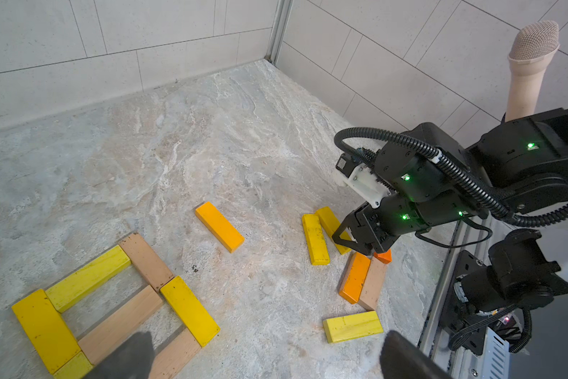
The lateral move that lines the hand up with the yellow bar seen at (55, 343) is 0.229 metres left.
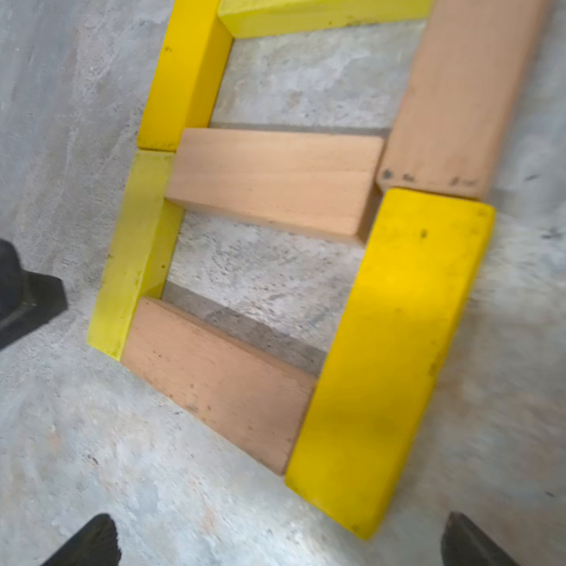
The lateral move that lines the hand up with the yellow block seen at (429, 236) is 0.042 metres right.
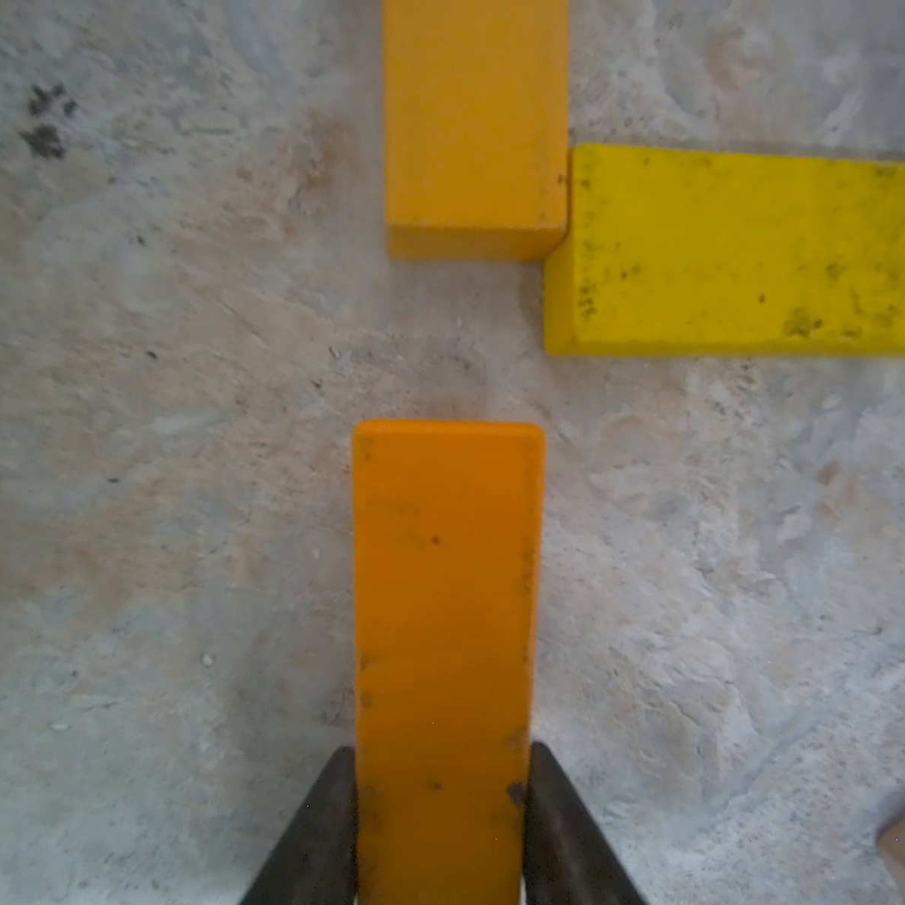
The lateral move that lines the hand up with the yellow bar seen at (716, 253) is 0.045 metres right.
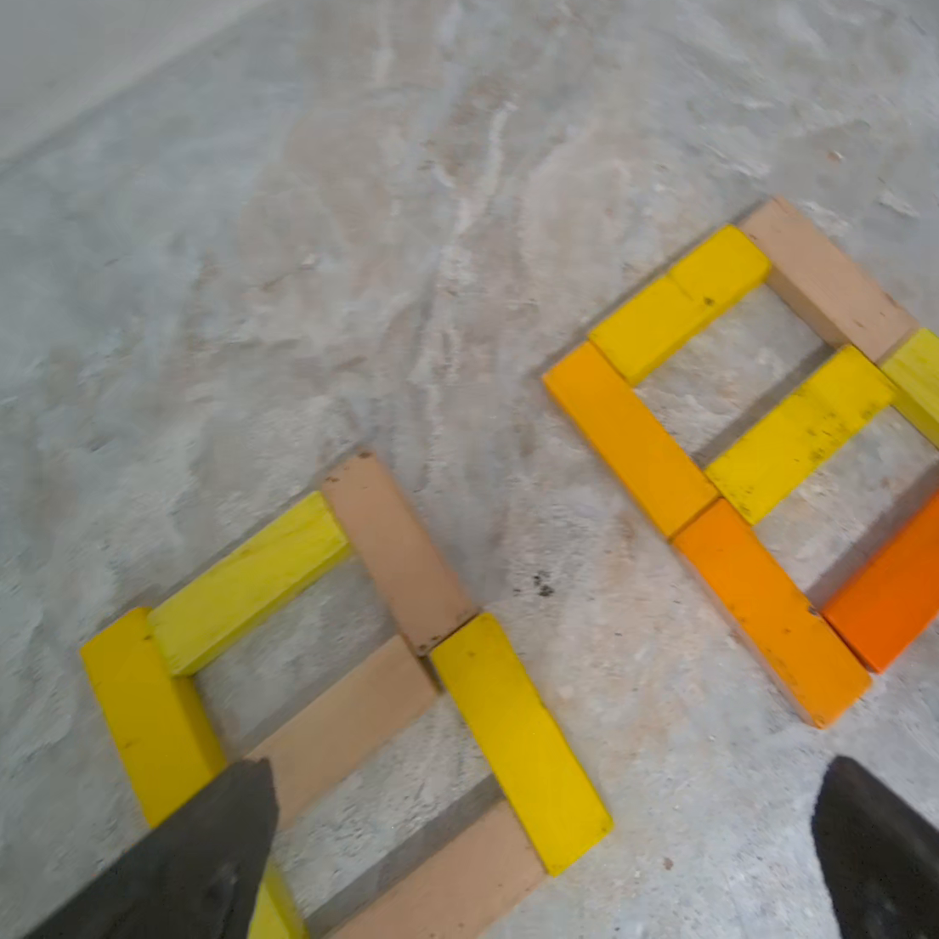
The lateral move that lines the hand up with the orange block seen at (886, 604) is 0.135 metres right.
